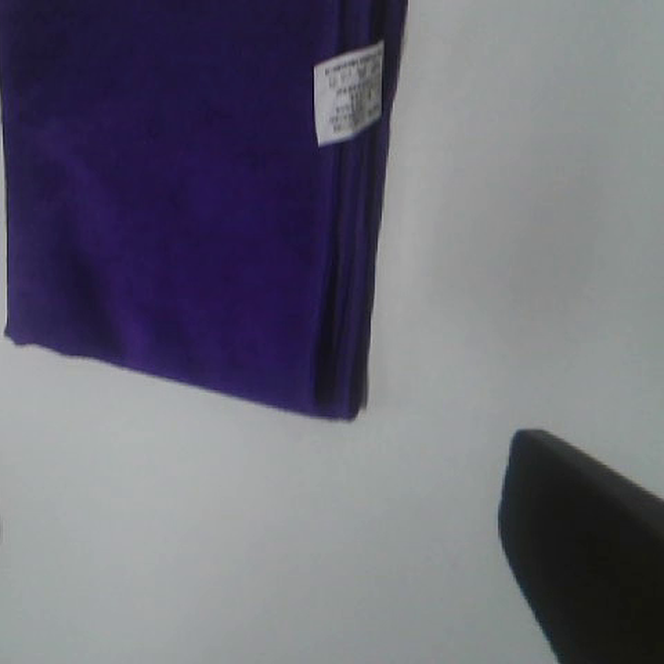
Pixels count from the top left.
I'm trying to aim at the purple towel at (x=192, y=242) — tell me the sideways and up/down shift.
Left 1.6 centimetres, up 0.1 centimetres
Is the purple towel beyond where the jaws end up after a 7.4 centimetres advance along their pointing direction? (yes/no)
Yes
